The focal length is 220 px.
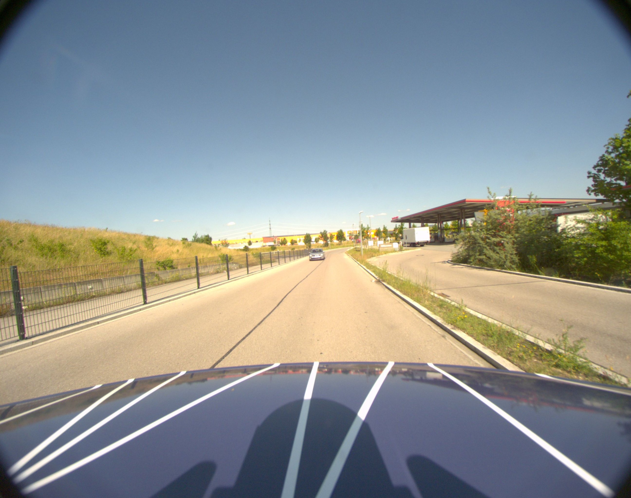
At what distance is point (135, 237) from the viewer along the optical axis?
1048 inches

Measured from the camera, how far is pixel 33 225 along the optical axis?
17.6 meters

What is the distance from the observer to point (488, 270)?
989cm

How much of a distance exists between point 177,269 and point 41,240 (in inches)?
362

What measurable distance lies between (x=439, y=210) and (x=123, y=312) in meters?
45.7

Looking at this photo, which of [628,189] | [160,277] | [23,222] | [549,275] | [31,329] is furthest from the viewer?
[23,222]

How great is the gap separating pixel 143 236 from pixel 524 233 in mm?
37523

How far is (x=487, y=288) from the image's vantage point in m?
7.17

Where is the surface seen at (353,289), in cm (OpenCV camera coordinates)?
(145, 147, 865)

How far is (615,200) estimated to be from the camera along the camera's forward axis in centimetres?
655

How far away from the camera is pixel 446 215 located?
4743cm

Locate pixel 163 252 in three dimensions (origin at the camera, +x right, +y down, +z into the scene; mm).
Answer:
(-14402, 60, 20862)

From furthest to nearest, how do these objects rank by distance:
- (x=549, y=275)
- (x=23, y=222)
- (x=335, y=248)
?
1. (x=335, y=248)
2. (x=23, y=222)
3. (x=549, y=275)

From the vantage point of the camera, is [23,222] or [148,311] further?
[23,222]

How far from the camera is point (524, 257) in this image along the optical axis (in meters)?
9.77

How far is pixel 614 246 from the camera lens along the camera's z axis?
5.97m

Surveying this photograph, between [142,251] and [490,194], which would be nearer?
[490,194]

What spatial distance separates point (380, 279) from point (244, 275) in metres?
9.60

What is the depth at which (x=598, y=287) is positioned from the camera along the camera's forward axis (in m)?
6.25

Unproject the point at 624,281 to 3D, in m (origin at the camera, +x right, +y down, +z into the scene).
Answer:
(8.44, 0.81, 6.08)

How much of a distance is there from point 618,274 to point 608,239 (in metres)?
1.24

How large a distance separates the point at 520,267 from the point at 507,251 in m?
1.35

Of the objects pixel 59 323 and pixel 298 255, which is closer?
pixel 59 323
